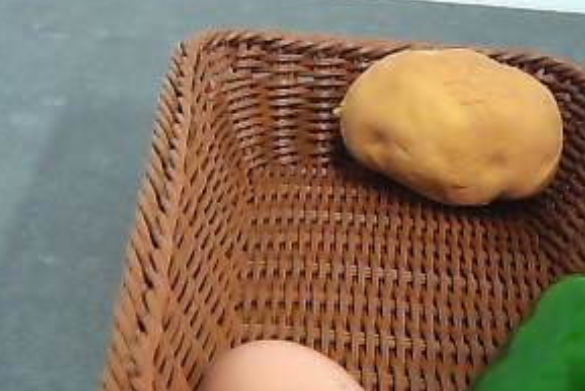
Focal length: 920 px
- Which side, left or right, should the arm veer to avoid clipping the green pepper at pixel column 525, row 379?
- left
- To look directly at the green pepper at pixel column 525, row 379, should a person sharing the camera's viewpoint turn right or left?
- right
- Working up from the photo's lower edge, would the green pepper at pixel column 525, row 379 be met later than the potato at pixel column 452, row 124?
- no
- If you convert top-origin pixel y to y-up coordinates using y' = height - y, which has the larger y', the potato at pixel column 452, row 124 or the green pepper at pixel column 525, row 379?
- the potato
